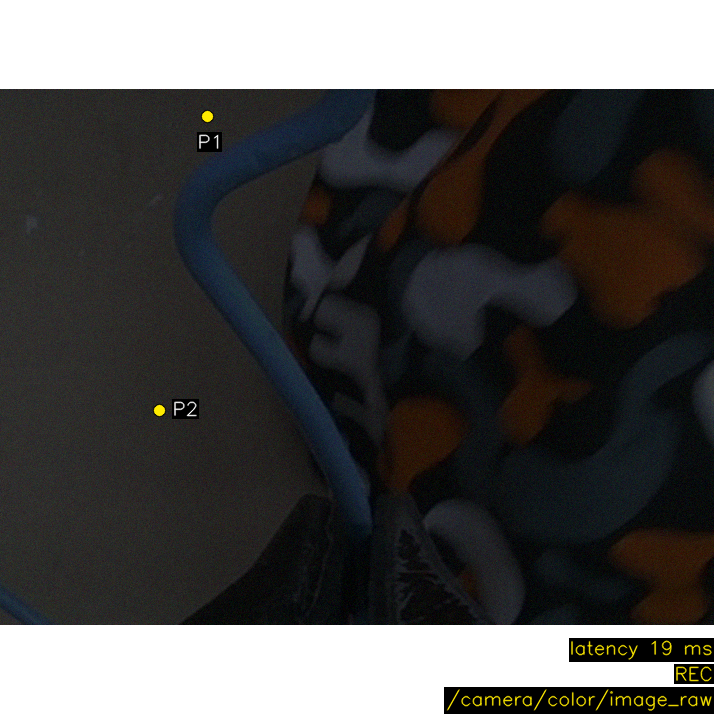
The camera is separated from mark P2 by 395 mm.
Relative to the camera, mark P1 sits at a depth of 432 mm.
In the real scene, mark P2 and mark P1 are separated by 138 mm, point to point.
